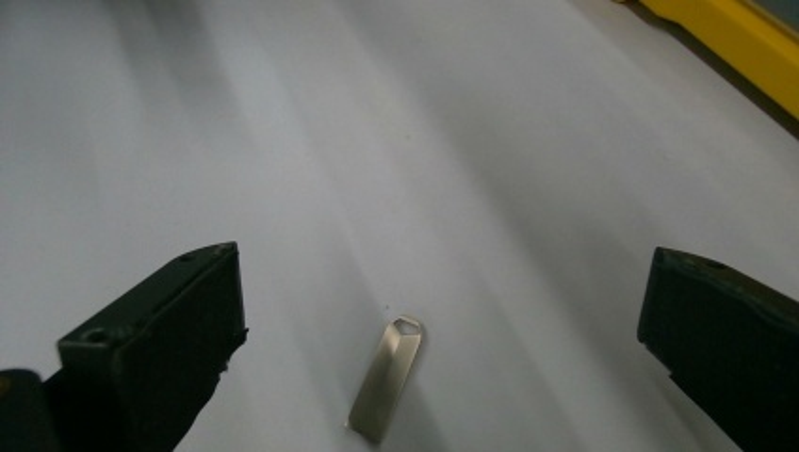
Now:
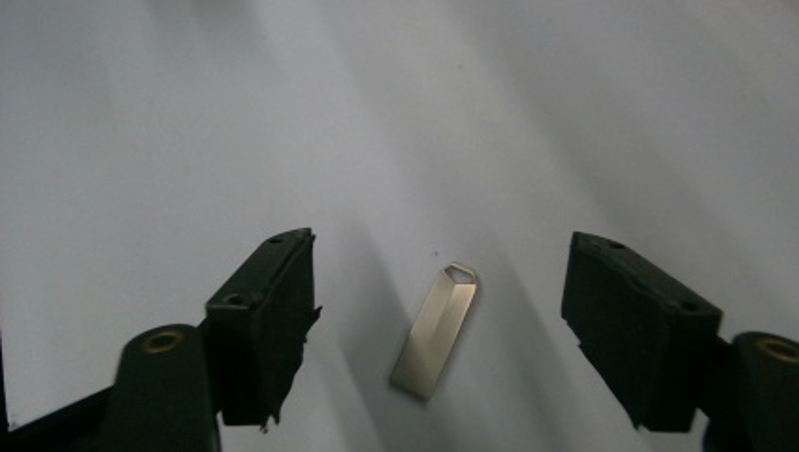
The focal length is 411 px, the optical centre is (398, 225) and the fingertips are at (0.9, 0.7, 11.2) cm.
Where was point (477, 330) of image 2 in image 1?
[423, 376]
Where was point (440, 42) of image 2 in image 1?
[389, 115]
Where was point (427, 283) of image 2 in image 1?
[379, 333]
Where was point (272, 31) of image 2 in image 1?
[243, 109]
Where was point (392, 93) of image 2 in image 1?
[348, 162]
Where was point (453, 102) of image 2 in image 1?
[401, 169]
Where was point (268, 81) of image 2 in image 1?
[239, 155]
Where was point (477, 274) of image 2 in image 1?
[423, 325]
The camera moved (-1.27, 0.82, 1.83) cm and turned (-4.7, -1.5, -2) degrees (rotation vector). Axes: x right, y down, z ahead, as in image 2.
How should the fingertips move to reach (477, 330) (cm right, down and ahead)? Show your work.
Same point in image 1: (423, 376)
Lens distortion: small
Corrected for the turn = (423, 376) rotated by (4.7, 1.5, 2) degrees = (428, 340)
Parallax in x = 428 - 477 = -49 px
Pixels from centre = 428 - 398 = 30 px
Depth = (focal length * move right - pixels from centre * move ahead) / parallax = (411 * (-1.27) - 30 * 1.83) / (-49) = (-521.97 - 54.9) / (-49) = -576.87 / (-49) = 11.8 cm
Right of the camera = (x - centre x) * depth / focal length = (477 - 398) * 11.8 / 411 = 2.3 cm
Down from the camera = (y - centre y) * depth / focal length = (330 - 225) * 11.8 / 411 = 3.0 cm
Offset = (right, down, depth) - fingertips = (2.3, 3.0, 11.8) - (0.9, 0.7, 11.2) = (1.4, 2.3, 0.6) cm
Between the fingers? no
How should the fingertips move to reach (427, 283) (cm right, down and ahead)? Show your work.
Same point in image 1: (379, 333)
Lens distortion: small
Corrected for the turn = (379, 333) rotated by (4.7, 1.5, 2) degrees = (387, 297)
Parallax in x = 387 - 427 = -40 px
Pixels from centre = 387 - 398 = -11 px
Depth = (focal length * move right - pixels from centre * move ahead) / parallax = (411 * (-1.27) - (-11) * 1.83) / (-40) = (-521.97 - (-20.13)) / (-40) = -501.84 / (-40) = 12.5 cm
Right of the camera = (x - centre x) * depth / focal length = (427 - 398) * 12.5 / 411 = 0.9 cm
Down from the camera = (y - centre y) * depth / focal length = (283 - 225) * 12.5 / 411 = 1.8 cm
Offset = (right, down, depth) - fingertips = (0.9, 1.8, 12.5) - (0.9, 0.7, 11.2) = (0.0, 1.1, 1.3) cm
Between the fingers? maybe
